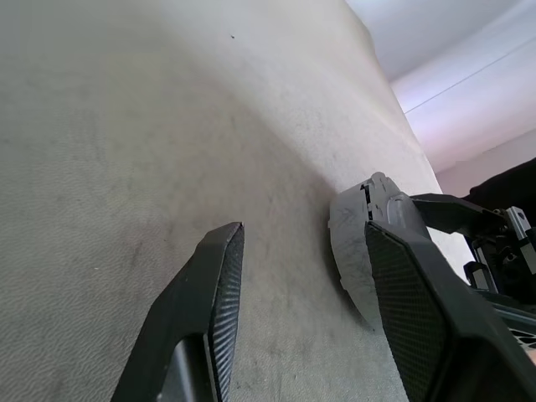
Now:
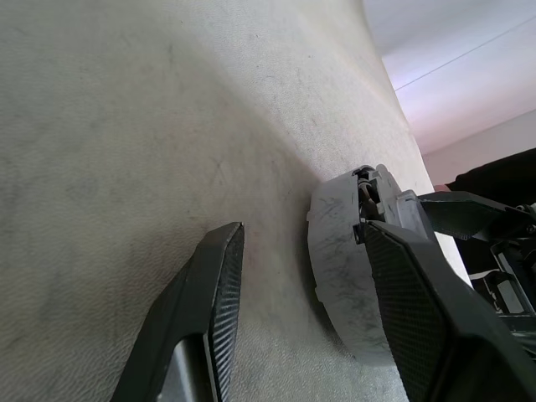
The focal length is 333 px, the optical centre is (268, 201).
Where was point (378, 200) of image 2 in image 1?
[369, 204]
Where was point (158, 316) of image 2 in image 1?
on the gripper
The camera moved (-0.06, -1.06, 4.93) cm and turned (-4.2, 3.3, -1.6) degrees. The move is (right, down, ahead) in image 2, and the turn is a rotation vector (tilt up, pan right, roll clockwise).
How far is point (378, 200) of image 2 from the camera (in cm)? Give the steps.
Match in image 1: (369, 204)
Lens distortion: small
With the camera's turn undone = (369, 204) rotated by (4.2, -3.3, 1.6) degrees = (349, 182)
Parallax in x = 349 - 378 = -29 px
Pixels from centre = 349 - 268 = 81 px
Depth = (focal length * move right - pixels from centre * move ahead) / parallax = (333 * (-0.06) - 81 * 4.93) / (-29) = (-19.98 - 399.33) / (-29) = -419.31 / (-29) = 14.5 cm
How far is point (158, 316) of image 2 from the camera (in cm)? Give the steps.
Match in image 1: it moves with the camera, so can't triangulate
Estimated depth ~ 6.7 cm
